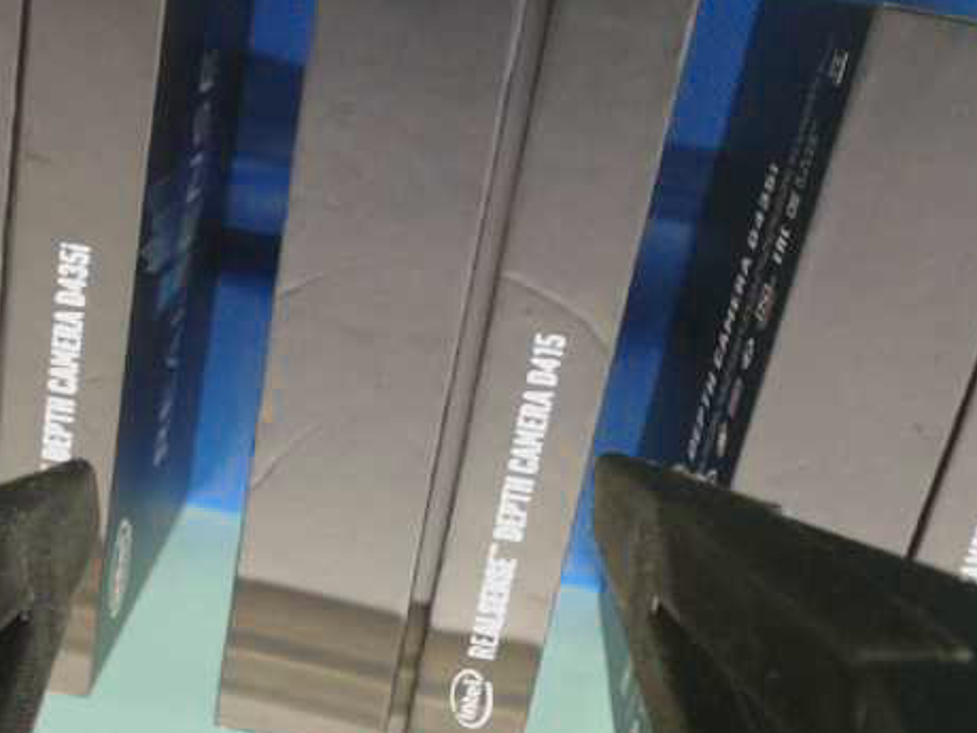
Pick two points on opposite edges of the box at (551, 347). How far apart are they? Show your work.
Physical span ≈ 1.9 cm
Endpoints: (486, 334), (611, 360)
Span in the image = √((611 - 486)² + (360 - 334)²) = 128 px
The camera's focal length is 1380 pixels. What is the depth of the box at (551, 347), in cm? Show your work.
Distance from the camera = focal length · physical span / span in the image = 1380 · 1.9 / 128 = 20.5 cm
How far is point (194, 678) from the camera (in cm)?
35.1
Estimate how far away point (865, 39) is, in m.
0.190
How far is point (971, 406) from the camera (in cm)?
20.5
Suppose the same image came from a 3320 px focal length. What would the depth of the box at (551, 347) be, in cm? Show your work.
Distance from the camera = focal length · physical span / span in the image = 3320 · 1.9 / 128 = 49.3 cm
